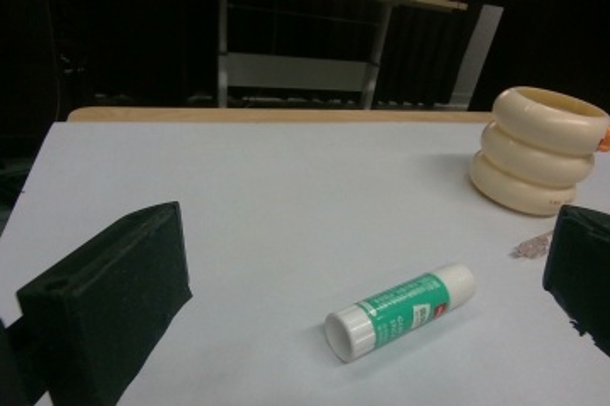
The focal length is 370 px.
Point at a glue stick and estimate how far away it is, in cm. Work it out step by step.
Pixel: (400, 310)
Opposite edges: (391, 288), (410, 330)
Size in the image = √((410 - 391)² + (330 - 288)²) = 46 px
Physical size ≈ 2.4 cm
Depth = focal length · physical size / size in the image = 370 · 2.4 / 46 = 19.3 cm
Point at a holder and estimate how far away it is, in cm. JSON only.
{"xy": [543, 148], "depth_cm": 31.5}
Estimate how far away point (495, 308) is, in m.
0.238
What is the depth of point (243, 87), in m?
2.059
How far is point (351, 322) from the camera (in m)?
0.179
